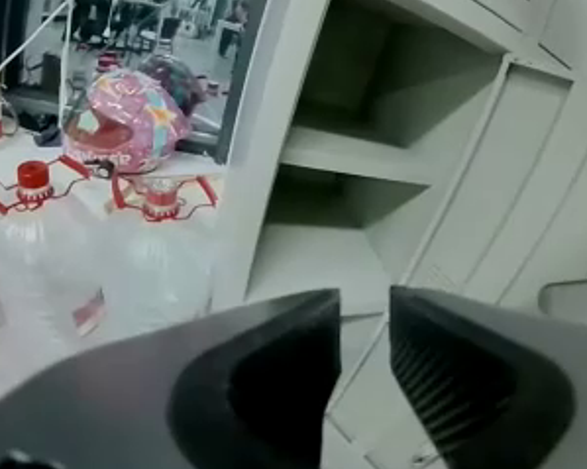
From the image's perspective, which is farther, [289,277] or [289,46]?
[289,277]

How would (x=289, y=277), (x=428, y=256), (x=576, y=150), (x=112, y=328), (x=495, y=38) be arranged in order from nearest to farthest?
(x=576, y=150)
(x=495, y=38)
(x=428, y=256)
(x=289, y=277)
(x=112, y=328)

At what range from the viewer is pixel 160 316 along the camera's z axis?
0.62 meters

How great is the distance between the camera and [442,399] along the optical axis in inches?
3.33

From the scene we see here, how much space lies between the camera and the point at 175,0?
73.7 centimetres

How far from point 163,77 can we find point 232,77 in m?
0.25

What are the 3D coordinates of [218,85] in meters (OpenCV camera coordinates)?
(-0.271, -0.484, 0.925)

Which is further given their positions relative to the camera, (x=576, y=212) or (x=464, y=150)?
(x=464, y=150)

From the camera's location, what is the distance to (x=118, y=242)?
0.58 meters

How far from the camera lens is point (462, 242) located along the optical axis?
1.211 feet

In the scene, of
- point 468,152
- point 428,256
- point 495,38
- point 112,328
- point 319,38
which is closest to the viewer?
point 495,38

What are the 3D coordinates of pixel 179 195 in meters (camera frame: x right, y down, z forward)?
(-0.241, -0.075, 0.631)

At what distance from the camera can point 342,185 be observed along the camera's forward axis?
75.9 cm

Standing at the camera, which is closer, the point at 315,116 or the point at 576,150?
the point at 576,150

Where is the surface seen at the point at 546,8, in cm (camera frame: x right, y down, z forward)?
(31.8, -27.3, 21.4)

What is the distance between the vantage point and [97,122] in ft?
2.23

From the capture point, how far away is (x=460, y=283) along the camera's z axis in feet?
1.23

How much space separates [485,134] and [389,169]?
0.14 m

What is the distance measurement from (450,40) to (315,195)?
0.47 metres

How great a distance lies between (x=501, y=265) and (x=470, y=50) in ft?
1.04

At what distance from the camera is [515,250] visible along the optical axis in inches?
11.52

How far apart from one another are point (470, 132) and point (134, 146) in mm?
766

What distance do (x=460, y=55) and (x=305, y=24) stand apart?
0.29 meters
